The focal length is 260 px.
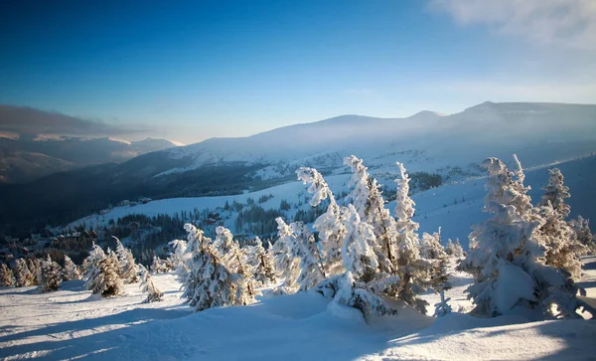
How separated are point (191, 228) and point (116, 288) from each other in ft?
77.8

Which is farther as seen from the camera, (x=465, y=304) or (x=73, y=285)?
(x=73, y=285)

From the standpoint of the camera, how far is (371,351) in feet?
28.6

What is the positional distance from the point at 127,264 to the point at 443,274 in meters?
54.4

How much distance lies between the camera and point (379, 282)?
13.6 metres

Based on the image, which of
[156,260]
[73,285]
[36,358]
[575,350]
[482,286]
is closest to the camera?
[575,350]

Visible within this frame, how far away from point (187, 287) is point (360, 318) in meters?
16.8

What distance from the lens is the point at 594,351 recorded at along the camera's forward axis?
7664 millimetres

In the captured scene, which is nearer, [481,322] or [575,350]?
[575,350]

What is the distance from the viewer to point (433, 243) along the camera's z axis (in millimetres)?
45031

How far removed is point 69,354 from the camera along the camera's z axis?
35.9ft

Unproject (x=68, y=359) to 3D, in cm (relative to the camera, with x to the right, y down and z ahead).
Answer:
(-909, 707, 1036)

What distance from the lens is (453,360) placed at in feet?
24.7

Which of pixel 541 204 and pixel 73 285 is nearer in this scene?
pixel 541 204

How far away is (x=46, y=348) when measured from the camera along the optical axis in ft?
39.8

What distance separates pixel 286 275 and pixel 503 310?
1637 cm

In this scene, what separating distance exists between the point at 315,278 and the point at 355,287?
7556 mm

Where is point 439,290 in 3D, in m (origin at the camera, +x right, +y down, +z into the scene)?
(8.80, 6.85, 16.30)

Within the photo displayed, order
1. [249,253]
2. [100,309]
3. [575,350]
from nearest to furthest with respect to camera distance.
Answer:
[575,350] → [100,309] → [249,253]

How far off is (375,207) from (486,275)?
21.9 feet

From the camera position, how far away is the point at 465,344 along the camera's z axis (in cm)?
850

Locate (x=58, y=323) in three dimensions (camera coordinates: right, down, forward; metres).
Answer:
(-16.73, 9.98, 18.28)

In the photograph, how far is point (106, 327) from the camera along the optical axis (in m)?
16.1
